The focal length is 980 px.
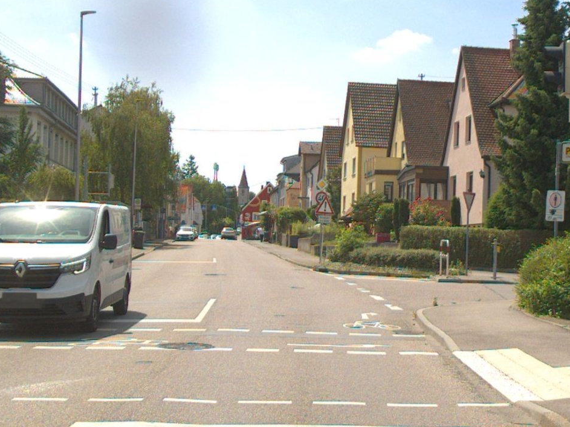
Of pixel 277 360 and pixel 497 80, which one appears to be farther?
pixel 497 80

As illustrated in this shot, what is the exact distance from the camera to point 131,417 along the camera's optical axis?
27.7ft

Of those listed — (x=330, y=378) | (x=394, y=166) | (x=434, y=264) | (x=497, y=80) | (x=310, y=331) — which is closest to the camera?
(x=330, y=378)

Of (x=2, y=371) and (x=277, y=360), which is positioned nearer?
(x=2, y=371)

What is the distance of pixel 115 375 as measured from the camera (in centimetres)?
1105

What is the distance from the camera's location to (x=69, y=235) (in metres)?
17.2

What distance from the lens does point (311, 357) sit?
503 inches

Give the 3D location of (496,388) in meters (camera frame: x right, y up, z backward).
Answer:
(2.20, -1.74, -10.06)

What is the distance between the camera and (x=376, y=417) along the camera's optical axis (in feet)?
28.4

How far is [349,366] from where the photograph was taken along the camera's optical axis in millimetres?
11936

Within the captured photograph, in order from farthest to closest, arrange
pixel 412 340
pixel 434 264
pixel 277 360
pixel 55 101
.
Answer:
pixel 55 101 → pixel 434 264 → pixel 412 340 → pixel 277 360

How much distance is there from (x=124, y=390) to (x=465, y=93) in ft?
143

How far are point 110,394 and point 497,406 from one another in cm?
378

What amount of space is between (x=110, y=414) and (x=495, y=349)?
6274mm

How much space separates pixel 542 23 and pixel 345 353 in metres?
27.0

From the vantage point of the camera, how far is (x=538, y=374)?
10929 millimetres

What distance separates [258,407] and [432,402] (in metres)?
1.70

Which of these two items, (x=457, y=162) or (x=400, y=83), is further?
(x=400, y=83)

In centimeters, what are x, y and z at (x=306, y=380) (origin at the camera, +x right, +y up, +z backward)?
(24, -175, -1066)

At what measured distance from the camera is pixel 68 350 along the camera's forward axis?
13436 millimetres

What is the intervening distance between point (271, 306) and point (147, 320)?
13.4 feet

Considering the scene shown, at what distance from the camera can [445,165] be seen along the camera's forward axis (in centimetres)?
5519

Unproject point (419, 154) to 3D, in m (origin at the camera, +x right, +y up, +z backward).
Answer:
(9.04, 3.79, -65.04)
